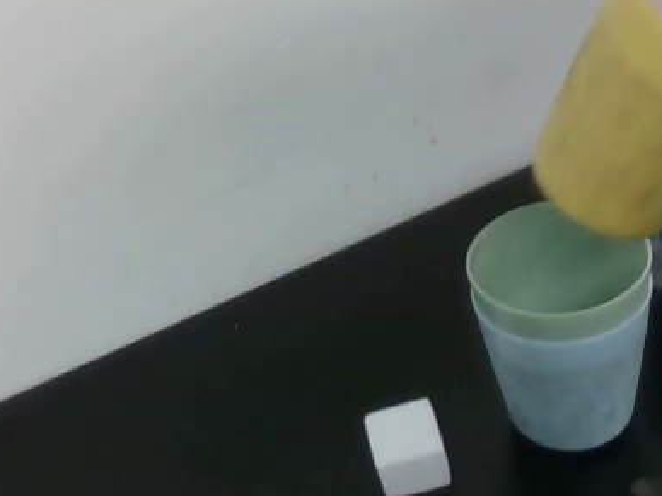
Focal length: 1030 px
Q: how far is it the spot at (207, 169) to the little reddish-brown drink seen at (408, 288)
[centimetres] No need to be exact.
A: can't see any little reddish-brown drink
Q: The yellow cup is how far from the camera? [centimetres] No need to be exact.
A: about 35 centimeters
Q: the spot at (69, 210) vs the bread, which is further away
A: not in view
